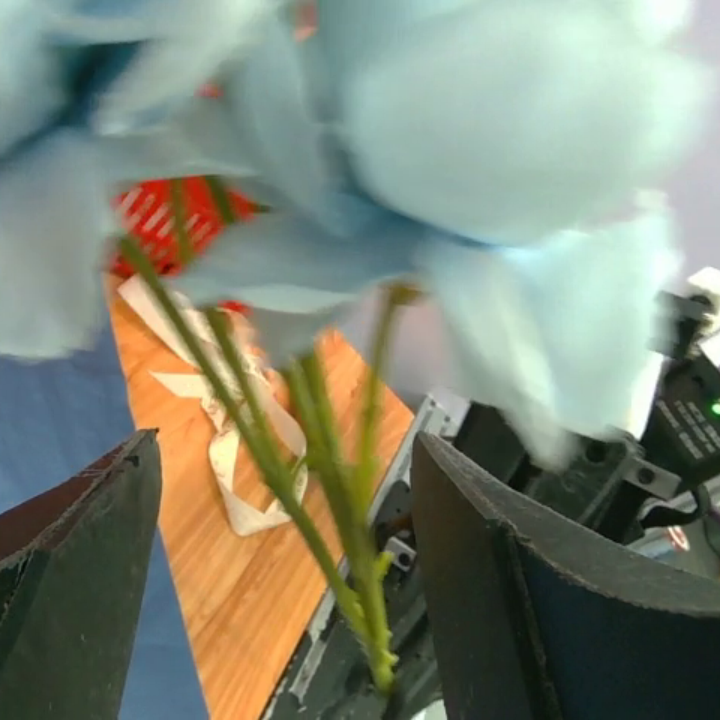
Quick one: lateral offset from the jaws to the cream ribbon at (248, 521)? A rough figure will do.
3 centimetres to the left, roughly.
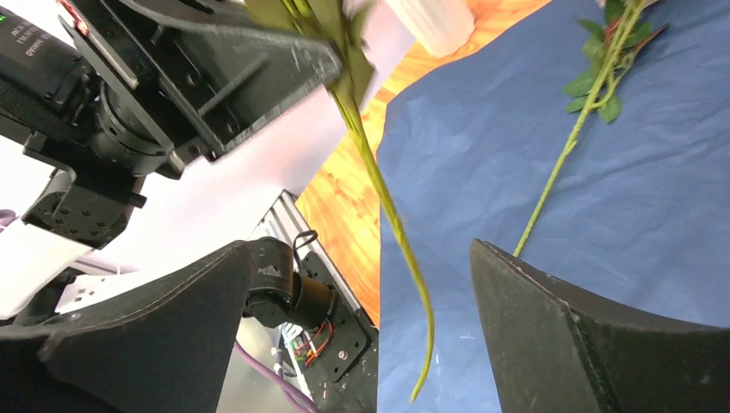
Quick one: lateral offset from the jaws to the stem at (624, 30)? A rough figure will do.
26 centimetres to the right, roughly.
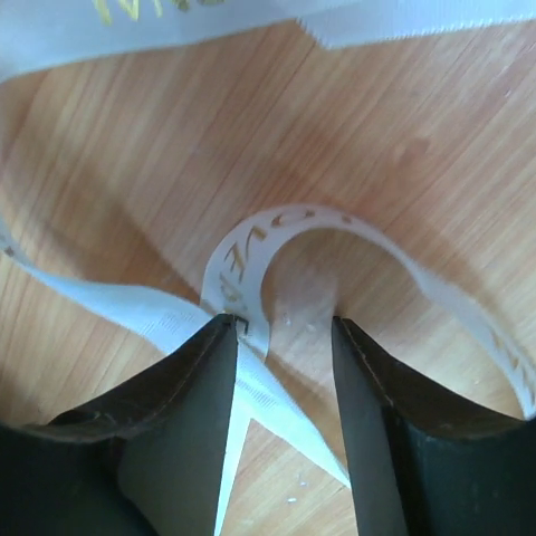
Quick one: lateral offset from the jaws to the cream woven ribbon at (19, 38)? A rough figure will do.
6 centimetres to the left, roughly.
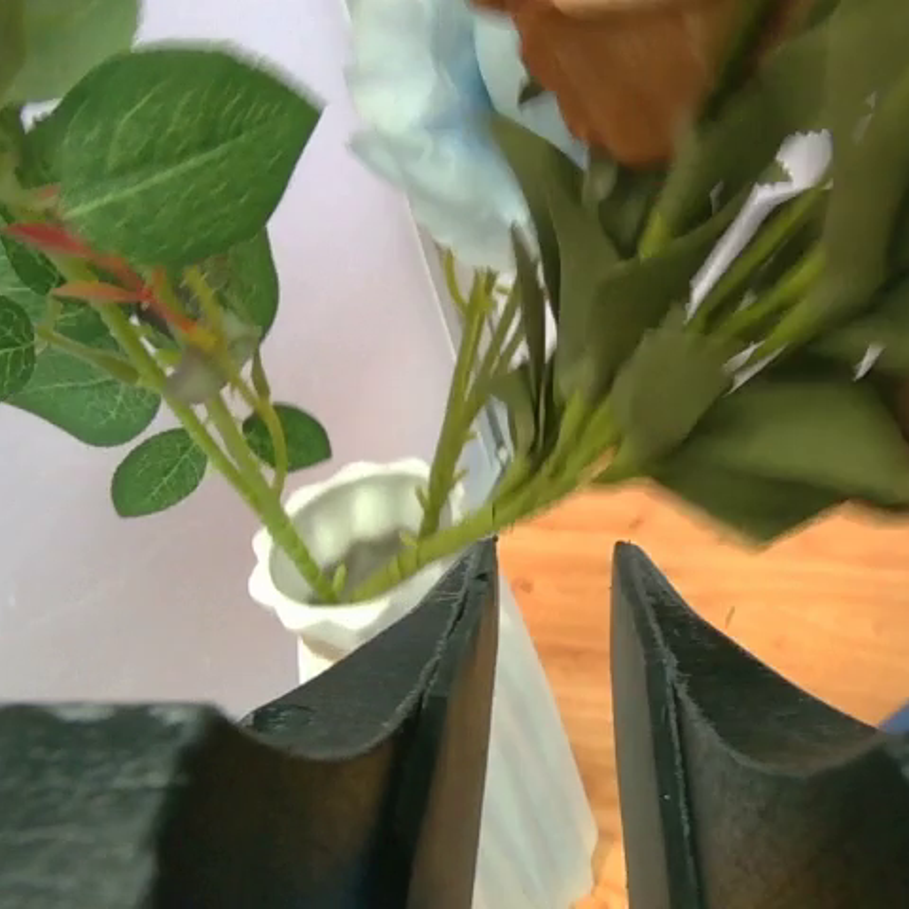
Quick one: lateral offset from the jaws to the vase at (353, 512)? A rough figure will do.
7 centimetres to the left, roughly.
